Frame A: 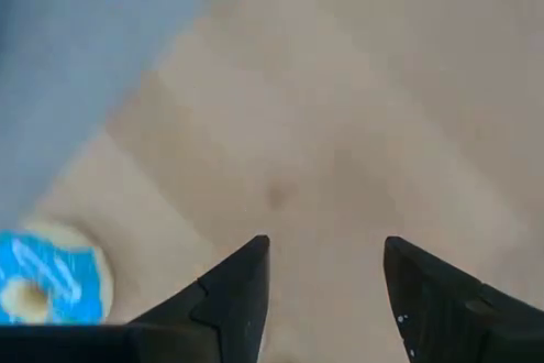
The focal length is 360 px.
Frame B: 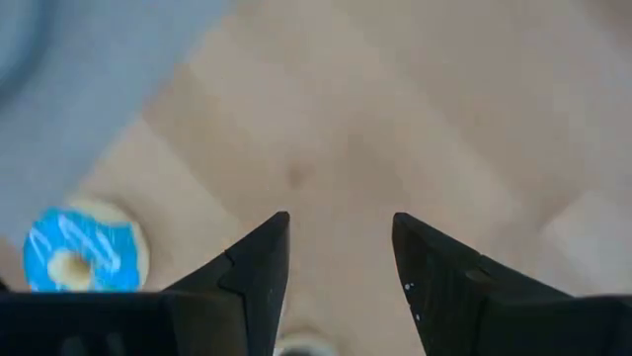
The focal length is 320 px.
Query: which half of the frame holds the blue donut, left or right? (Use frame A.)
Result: left
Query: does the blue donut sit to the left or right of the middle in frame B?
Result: left
